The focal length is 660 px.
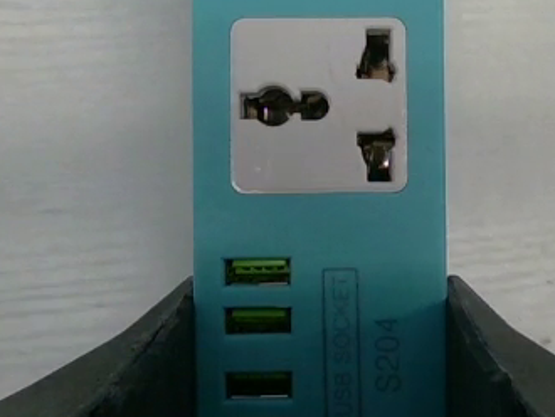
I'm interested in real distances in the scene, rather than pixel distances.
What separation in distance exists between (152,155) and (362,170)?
0.09 metres

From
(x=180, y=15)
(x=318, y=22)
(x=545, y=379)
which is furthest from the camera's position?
(x=180, y=15)

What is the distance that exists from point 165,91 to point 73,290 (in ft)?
0.20

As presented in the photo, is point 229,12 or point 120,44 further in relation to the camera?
point 120,44

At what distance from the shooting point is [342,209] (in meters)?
0.12

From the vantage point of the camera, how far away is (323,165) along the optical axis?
0.401 ft

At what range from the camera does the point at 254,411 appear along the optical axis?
0.412 feet

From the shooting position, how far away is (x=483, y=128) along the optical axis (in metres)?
0.20

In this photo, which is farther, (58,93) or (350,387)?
(58,93)

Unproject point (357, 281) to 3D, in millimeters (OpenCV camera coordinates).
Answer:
(15, 14, 123)

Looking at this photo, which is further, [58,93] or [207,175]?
[58,93]

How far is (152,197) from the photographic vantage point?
7.62 inches

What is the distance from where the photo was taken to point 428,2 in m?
0.12

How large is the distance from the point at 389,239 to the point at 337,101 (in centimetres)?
2.8

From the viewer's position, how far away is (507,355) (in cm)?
9.4

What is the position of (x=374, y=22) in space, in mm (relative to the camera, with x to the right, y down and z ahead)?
(18, -35, 120)

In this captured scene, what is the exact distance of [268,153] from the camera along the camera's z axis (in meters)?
0.12

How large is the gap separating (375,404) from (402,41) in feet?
0.23

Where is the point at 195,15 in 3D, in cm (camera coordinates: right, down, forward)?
(-1.5, -3.5, 12.2)

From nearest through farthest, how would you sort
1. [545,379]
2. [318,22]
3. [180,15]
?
[545,379]
[318,22]
[180,15]

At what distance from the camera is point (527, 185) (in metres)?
0.20

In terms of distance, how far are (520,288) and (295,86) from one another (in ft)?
0.40
